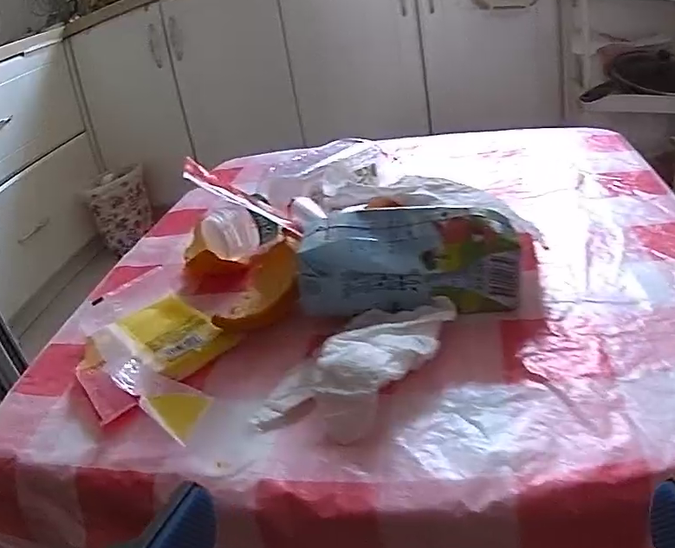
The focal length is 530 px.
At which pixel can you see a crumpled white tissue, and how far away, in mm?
(368, 365), 234 mm

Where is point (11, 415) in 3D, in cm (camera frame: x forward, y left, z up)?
(29.9, 22.2, -8.4)

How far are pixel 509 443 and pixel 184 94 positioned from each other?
5.103 feet

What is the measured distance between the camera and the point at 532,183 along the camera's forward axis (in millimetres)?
444

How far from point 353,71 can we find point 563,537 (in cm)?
138.5

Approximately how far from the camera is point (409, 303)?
30.6 cm

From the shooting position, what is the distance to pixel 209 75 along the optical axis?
147.9 centimetres

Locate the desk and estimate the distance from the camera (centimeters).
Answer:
[606,322], 26.4 centimeters

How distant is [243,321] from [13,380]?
539 mm

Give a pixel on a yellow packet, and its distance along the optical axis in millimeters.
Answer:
(169, 344), 321 millimeters

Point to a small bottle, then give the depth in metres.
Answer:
[230,231], 0.388 metres

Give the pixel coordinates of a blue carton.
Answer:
(407, 266)

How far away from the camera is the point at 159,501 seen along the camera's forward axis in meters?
0.22

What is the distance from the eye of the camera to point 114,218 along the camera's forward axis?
61.48 inches

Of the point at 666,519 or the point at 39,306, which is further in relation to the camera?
the point at 39,306

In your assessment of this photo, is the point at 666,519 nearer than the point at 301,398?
Yes

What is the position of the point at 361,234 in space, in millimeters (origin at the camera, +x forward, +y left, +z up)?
(298, -13, 22)

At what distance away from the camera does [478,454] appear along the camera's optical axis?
8.15 inches

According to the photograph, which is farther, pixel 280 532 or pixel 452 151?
pixel 452 151

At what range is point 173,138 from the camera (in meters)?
1.60

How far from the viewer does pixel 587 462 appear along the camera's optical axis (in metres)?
0.19

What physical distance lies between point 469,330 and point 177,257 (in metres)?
0.28
